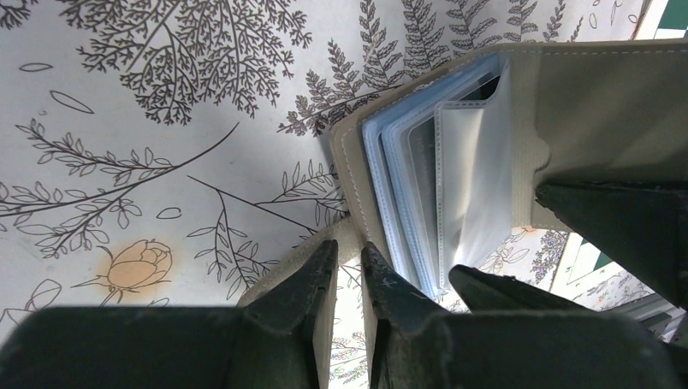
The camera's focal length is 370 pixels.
Q1. Say the depth of the spot at pixel <607, 207>.
Options: 0.279 m | 0.154 m
A1. 0.154 m

Q2. Say the depth of the spot at pixel <551, 59>.
Options: 0.035 m | 0.070 m | 0.140 m
A2. 0.140 m

Q3. Say the depth of the spot at pixel <307, 340>.
Options: 0.088 m | 0.063 m | 0.045 m | 0.123 m
A3. 0.063 m

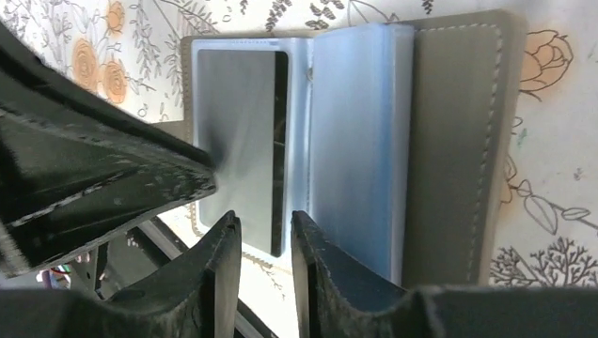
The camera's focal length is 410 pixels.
Q4. Say the depth of the spot at pixel <294, 197>.
Options: 0.037 m | 0.078 m | 0.163 m
A4. 0.163 m

Q5. Say the depth of the spot at pixel <141, 27>.
Options: 0.113 m | 0.222 m | 0.851 m | 0.434 m
A5. 0.222 m

Q6. Say the depth of the spot at pixel <110, 83>.
Options: 0.253 m | 0.498 m | 0.129 m
A6. 0.253 m

